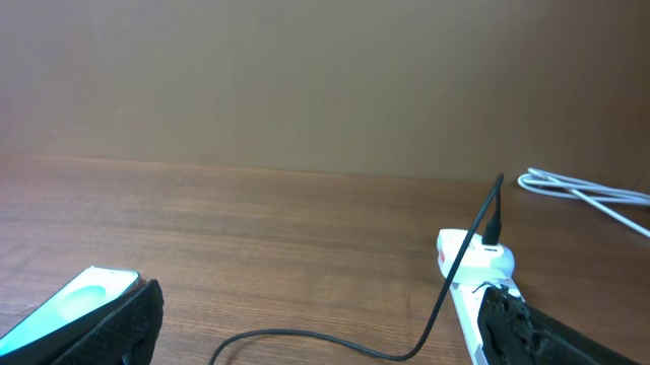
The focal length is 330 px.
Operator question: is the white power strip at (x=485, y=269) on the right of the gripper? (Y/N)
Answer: Y
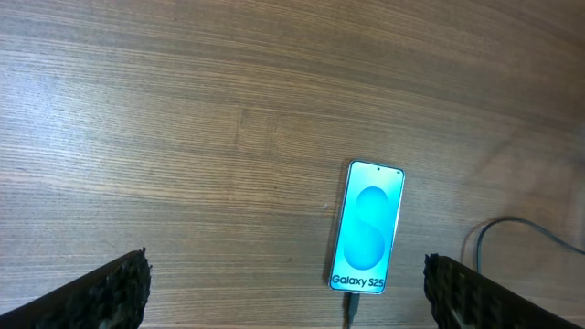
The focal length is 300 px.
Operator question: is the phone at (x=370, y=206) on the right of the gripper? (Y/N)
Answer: Y
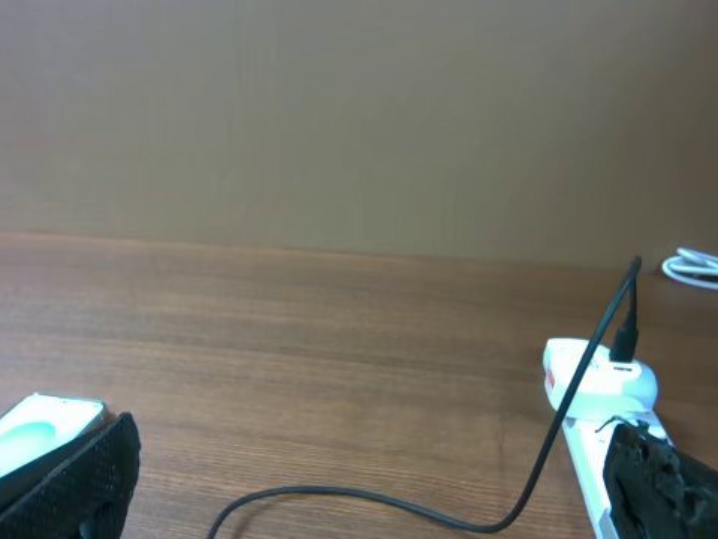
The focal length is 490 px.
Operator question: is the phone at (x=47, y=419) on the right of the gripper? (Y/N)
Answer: N
